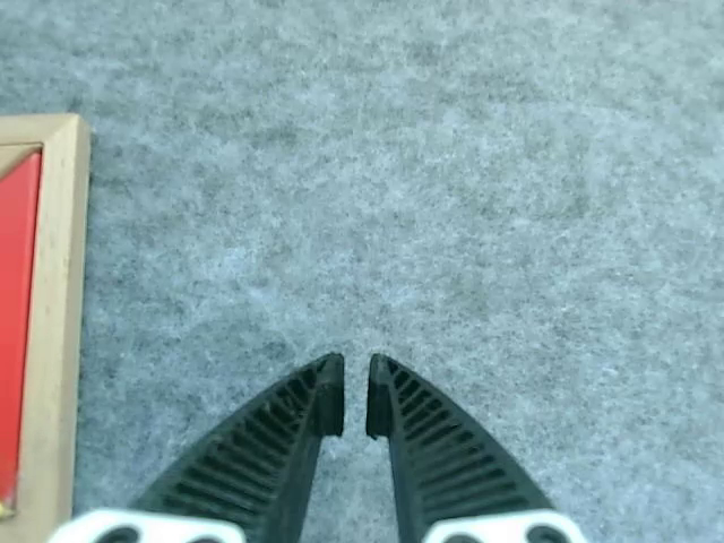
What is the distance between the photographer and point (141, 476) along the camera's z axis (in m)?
0.134

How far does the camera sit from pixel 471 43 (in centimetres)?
17.6

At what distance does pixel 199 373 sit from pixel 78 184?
6.5 cm

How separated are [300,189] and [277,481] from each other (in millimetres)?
95

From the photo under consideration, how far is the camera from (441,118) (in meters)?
0.168

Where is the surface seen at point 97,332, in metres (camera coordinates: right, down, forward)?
(-0.078, 0.017, 0.144)

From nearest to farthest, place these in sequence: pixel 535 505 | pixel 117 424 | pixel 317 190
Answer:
pixel 535 505 → pixel 117 424 → pixel 317 190

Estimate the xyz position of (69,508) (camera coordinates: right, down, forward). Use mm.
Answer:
(-77, 60, 128)

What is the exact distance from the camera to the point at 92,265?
149 mm

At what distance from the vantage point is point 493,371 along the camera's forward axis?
14.8cm

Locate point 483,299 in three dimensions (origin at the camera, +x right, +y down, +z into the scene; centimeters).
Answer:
(3.2, 0.8, 15.3)

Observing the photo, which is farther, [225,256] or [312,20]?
[312,20]

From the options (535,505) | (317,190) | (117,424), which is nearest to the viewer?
(535,505)

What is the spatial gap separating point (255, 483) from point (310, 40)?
143 mm

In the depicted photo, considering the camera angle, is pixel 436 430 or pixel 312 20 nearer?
pixel 436 430

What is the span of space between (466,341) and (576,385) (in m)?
0.034

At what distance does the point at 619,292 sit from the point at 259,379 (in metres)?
0.110

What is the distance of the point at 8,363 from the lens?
0.431 feet

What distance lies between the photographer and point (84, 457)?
135mm

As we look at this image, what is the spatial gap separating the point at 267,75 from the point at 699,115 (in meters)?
0.147

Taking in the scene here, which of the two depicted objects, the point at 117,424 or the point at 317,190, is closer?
the point at 117,424

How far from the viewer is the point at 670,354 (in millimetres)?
152

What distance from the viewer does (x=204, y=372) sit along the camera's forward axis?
0.463 ft
